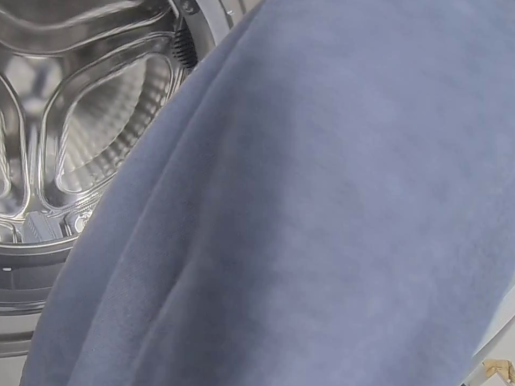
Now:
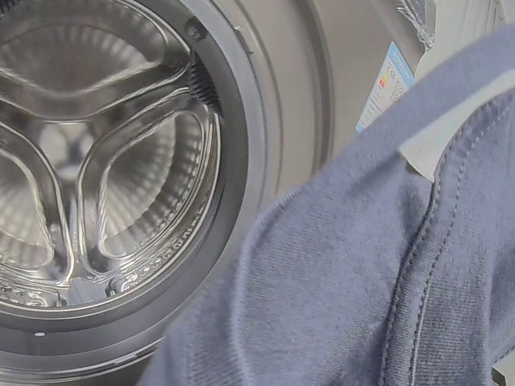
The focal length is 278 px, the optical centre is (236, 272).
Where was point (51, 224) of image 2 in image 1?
[10, 157]
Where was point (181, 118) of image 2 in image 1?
[153, 60]
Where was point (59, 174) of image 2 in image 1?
[24, 107]
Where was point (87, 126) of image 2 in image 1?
[57, 61]
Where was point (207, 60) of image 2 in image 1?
[195, 31]
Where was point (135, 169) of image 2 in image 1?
[98, 103]
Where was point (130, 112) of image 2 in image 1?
[102, 49]
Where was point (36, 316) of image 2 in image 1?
[5, 252]
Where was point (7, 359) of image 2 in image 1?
out of view
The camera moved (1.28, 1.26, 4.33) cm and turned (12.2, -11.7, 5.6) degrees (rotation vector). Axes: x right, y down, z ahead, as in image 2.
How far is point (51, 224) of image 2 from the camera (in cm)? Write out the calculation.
Match in image 1: (10, 157)
Lens distortion: too large to triangulate
Depth by eye ≈ 42.4 cm
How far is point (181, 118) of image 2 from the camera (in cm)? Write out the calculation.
Match in image 1: (153, 60)
Lens distortion: too large to triangulate
Depth by eye ≈ 46.4 cm
